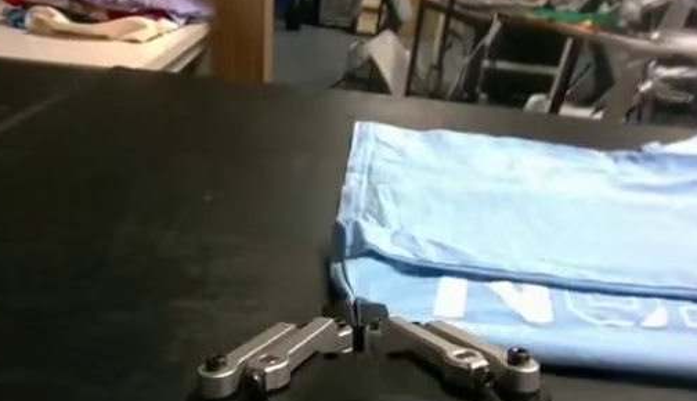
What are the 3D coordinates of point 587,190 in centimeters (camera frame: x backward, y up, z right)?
(-38.6, 0.9, 20.0)

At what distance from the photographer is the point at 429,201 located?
334mm

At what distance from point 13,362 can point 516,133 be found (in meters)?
0.473

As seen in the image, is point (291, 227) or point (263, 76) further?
point (263, 76)

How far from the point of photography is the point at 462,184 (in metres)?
0.364

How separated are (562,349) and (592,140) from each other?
37.3 cm

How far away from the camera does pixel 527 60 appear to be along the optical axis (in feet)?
12.613

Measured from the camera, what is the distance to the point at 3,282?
21.1cm

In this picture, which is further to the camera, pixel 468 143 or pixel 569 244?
pixel 468 143

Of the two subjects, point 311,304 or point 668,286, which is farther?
point 668,286

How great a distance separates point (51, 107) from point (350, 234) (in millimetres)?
328

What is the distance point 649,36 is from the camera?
1.528 m

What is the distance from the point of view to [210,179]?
1.073ft

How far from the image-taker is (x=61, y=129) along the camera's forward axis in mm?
370

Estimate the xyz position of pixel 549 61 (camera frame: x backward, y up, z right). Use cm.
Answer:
(-382.1, 115.6, 167.5)

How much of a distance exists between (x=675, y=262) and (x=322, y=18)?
6.480 metres

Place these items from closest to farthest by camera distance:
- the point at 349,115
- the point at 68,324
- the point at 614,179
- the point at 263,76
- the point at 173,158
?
the point at 68,324 < the point at 173,158 < the point at 614,179 < the point at 349,115 < the point at 263,76

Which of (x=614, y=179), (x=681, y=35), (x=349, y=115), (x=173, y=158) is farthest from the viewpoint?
(x=681, y=35)

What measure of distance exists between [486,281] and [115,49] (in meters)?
0.613

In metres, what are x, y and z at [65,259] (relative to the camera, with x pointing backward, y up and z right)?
(-0.231, -0.031, -0.148)

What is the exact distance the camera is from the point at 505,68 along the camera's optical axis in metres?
3.849

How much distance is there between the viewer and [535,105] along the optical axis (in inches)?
114.06
